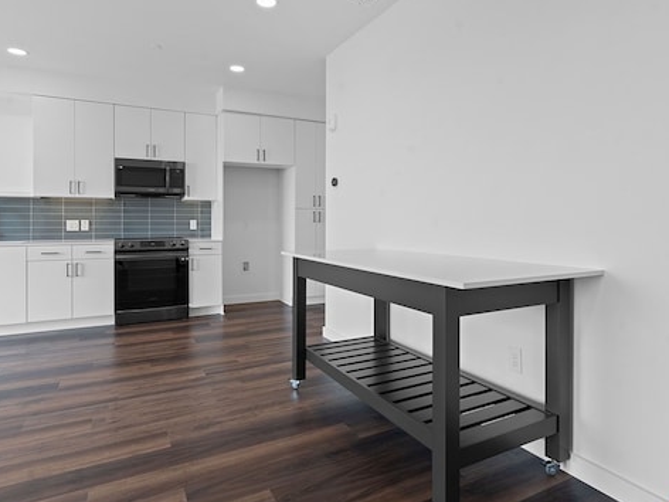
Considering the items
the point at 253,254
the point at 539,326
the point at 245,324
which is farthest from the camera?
the point at 253,254

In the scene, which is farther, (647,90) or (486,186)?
(486,186)

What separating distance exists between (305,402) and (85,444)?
1.13 meters

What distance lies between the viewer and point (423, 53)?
2706mm

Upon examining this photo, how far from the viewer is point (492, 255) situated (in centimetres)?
224

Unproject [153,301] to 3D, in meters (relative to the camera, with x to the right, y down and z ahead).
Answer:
(-1.91, 0.53, 4.76)

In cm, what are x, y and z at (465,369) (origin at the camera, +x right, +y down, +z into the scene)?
(71, 64, 244)

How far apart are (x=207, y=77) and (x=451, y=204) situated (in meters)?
3.23

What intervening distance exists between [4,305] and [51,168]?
1387 millimetres

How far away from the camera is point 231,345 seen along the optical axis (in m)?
3.87

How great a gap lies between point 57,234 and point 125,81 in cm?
178

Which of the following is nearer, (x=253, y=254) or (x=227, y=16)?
(x=227, y=16)

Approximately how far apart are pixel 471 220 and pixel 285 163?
341 centimetres

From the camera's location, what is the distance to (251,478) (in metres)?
1.89

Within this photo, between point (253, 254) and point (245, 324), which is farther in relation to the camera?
point (253, 254)

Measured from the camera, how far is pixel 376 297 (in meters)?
2.04

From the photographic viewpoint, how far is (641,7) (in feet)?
5.18

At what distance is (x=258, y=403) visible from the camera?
2.65 m

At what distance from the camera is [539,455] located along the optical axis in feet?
6.74

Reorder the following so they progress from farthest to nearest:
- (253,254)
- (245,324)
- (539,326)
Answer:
1. (253,254)
2. (245,324)
3. (539,326)

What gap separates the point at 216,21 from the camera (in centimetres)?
325

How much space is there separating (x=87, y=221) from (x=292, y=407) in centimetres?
360

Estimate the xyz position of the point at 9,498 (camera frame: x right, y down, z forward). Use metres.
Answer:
(-1.26, 0.96, 1.77)
